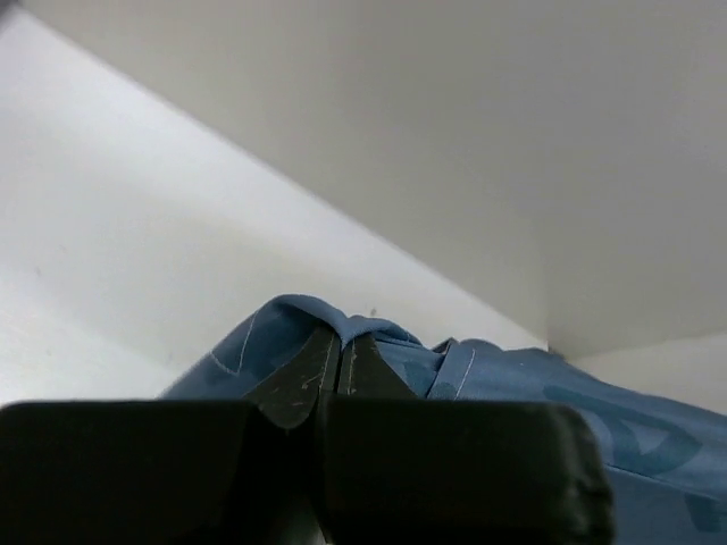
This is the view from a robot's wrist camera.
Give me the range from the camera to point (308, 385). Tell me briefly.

Around 0.087 m.

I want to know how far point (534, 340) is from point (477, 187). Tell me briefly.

Around 0.504 m, point to point.

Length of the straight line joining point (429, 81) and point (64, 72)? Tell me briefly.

Close to 0.419 m.

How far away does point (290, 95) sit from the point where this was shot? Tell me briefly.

Looks like 0.544 m.

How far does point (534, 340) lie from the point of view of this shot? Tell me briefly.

0.998 m from the camera.

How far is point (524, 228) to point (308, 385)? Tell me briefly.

Roughly 0.670 m in a straight line.

